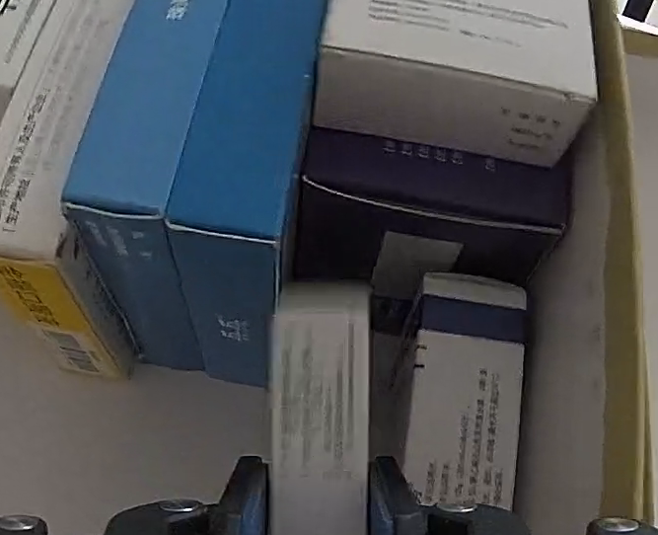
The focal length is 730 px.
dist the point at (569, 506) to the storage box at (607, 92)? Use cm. 9.5 centimetres
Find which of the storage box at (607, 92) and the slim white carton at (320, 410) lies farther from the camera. The storage box
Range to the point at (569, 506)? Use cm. 14.7 centimetres
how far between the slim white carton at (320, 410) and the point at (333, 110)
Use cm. 8.1 centimetres
